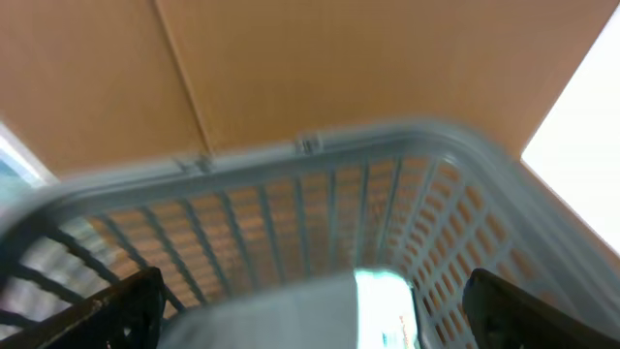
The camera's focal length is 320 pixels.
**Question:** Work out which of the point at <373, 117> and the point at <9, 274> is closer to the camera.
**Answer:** The point at <9, 274>

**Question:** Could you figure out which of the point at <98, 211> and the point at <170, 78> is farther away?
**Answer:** The point at <170, 78>

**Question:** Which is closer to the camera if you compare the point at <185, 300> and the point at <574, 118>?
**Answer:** The point at <185, 300>

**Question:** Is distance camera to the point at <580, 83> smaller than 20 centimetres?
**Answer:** No

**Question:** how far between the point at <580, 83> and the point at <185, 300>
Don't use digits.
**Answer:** Sixty-seven centimetres

